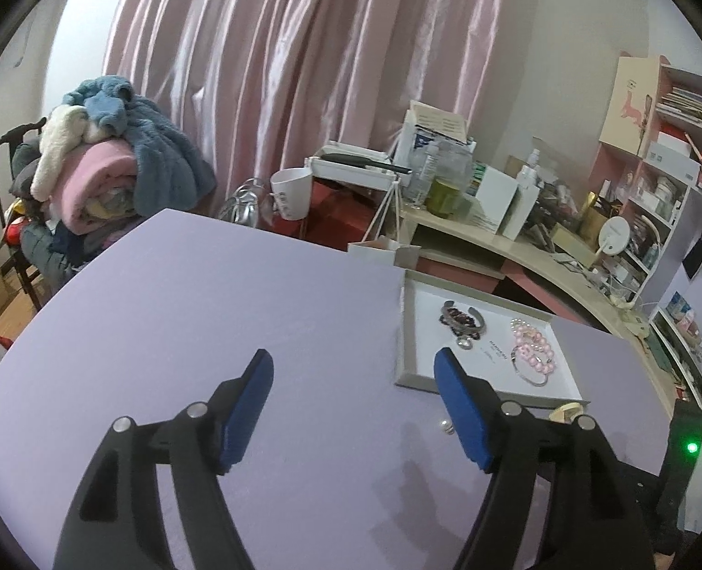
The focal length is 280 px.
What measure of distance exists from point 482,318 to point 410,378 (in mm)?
189

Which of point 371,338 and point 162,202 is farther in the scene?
point 162,202

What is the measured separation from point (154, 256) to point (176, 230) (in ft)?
0.257

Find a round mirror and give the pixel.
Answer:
(613, 234)

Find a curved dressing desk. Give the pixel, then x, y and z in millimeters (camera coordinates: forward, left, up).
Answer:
(517, 255), at (726, -489, 87)

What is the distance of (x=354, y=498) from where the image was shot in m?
0.174

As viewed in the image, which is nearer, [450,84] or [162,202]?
[162,202]

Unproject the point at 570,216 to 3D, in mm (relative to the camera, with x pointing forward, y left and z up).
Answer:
(908, -933, 290)

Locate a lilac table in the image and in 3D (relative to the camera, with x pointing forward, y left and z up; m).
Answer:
(218,328), at (0.276, 0.141, -0.047)

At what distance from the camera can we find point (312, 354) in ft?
0.926

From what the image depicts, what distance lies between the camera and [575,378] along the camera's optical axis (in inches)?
12.26

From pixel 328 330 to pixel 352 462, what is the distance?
15.1 cm

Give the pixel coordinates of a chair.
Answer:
[20,268]

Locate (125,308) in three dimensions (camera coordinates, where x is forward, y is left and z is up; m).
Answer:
(0.253, 0.266, -0.027)

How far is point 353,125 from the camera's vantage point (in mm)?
866

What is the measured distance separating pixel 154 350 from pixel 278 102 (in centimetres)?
89.2

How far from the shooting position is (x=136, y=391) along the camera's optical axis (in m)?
0.189

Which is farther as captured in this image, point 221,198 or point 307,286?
point 221,198

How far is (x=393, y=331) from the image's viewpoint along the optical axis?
0.338 m

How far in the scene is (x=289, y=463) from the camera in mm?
187

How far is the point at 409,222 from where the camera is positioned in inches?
27.75
